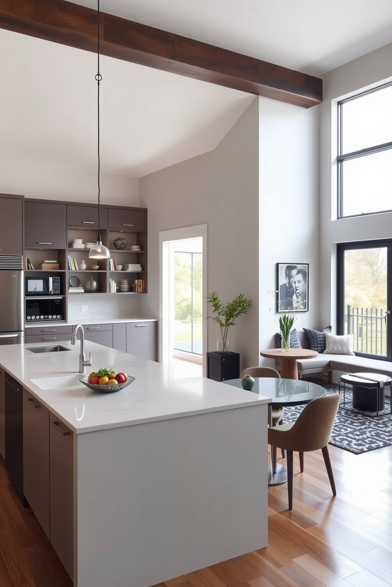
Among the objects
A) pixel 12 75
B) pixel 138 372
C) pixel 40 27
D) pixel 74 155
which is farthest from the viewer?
pixel 74 155

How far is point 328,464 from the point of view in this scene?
3184 millimetres

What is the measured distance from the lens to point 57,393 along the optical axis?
8.60 feet

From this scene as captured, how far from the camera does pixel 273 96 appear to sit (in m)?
6.12

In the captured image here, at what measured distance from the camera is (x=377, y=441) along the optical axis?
429 cm

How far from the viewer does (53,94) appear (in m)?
5.69

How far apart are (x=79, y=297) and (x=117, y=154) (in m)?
2.39

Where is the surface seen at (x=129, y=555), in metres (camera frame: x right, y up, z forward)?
(-0.30, -1.17, 2.15)

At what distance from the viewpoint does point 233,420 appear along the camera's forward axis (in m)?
2.45

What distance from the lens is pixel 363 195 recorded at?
6453mm

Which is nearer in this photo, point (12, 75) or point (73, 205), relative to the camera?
point (12, 75)

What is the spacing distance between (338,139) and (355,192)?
0.82 metres

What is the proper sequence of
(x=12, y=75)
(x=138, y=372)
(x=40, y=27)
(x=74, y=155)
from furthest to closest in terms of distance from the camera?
(x=74, y=155) > (x=12, y=75) > (x=40, y=27) > (x=138, y=372)

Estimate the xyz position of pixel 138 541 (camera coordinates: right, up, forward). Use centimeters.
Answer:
(-26, -112, 217)

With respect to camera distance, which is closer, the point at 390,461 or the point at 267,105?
the point at 390,461

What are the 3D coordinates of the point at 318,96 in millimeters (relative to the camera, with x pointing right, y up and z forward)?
(1671, 2688, 6562)

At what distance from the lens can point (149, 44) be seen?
4898mm

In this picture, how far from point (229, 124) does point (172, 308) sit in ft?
10.2

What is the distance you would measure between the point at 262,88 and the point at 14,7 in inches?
114

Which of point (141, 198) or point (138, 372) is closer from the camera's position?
point (138, 372)

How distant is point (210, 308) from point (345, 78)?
359 centimetres

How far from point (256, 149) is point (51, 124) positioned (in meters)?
2.72

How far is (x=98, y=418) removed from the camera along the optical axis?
7.04ft
